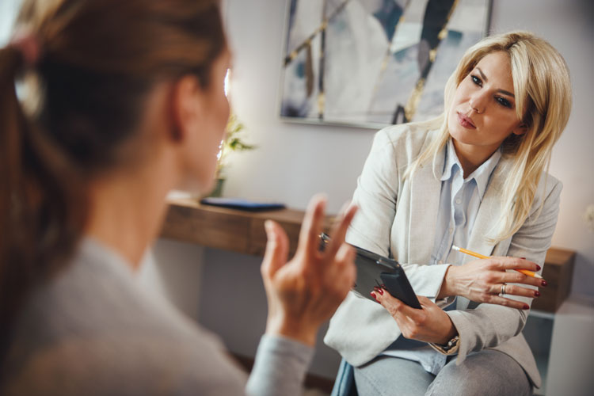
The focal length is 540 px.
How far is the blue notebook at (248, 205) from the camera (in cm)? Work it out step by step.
Edges: (200, 200), (283, 209)
Real size: about 38.2 cm
Size in pixels = sqrt((283 - 200)^2 + (209 - 200)^2) = 83 px
Depth = focal length * real size / size in pixels = 540 * 38.2 / 83 = 248.5 cm
